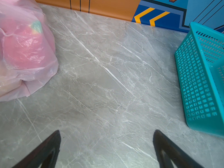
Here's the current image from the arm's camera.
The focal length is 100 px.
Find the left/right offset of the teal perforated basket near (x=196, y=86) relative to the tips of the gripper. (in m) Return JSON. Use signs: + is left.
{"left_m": -0.248}

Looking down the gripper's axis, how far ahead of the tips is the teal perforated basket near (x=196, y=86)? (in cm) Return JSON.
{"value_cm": 16.6}

